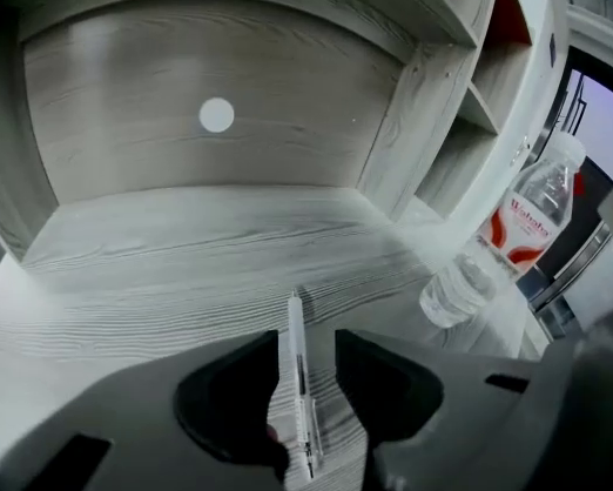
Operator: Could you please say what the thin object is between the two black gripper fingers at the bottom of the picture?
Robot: It is a pen with a white and clear body.
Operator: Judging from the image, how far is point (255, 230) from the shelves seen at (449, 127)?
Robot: around 32.6 centimetres
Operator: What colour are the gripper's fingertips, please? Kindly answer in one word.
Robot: Black
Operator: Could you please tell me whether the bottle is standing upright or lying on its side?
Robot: The bottle is standing upright.
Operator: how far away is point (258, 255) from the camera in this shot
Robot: around 20.3 centimetres
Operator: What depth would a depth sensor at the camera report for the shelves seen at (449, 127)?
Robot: around 19.5 centimetres
